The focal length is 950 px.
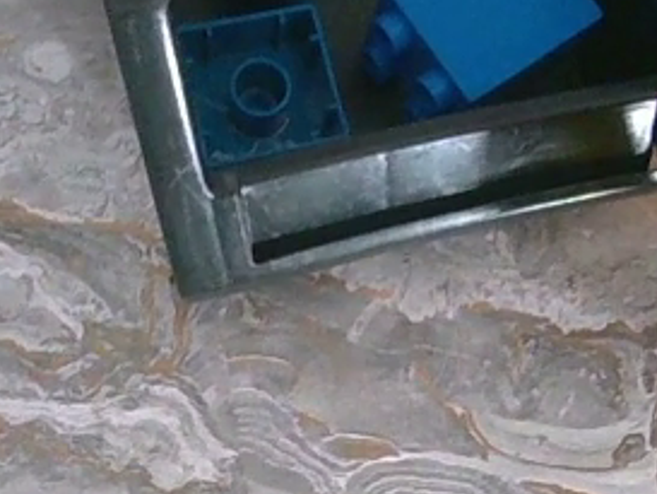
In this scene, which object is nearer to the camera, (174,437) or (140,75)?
(140,75)

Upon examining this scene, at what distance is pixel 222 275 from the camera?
7.34 inches

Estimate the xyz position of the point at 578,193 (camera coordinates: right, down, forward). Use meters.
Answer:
(0.053, -0.011, 0.198)

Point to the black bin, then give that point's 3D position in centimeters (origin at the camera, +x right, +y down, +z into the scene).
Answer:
(424, 167), at (1.9, -1.6, 18.9)

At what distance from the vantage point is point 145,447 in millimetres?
210

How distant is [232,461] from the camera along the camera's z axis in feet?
0.694

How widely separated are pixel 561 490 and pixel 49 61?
15.6 centimetres

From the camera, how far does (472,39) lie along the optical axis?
0.202m

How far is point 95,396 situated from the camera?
21.1cm

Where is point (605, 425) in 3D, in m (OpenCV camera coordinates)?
(0.067, 0.043, 0.223)

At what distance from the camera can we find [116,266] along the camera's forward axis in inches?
8.55

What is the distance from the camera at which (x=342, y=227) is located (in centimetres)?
19.0

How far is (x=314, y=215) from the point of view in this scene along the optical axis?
18.8 cm

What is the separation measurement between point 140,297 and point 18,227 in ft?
0.103

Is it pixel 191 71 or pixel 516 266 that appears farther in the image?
pixel 516 266

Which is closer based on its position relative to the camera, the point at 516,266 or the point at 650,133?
the point at 650,133

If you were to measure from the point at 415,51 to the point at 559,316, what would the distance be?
0.073 metres

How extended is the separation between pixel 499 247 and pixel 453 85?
0.154ft
